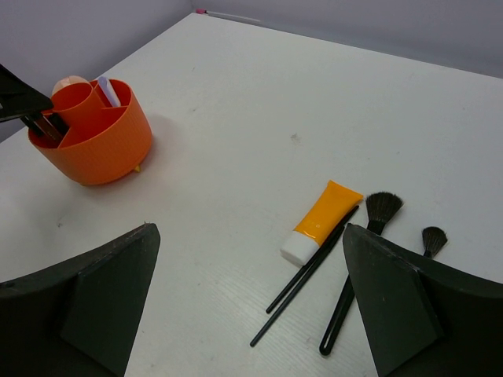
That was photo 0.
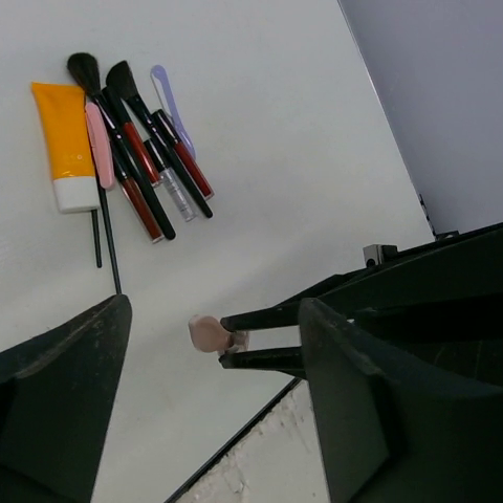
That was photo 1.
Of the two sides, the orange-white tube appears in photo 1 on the left.
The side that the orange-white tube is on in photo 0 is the right.
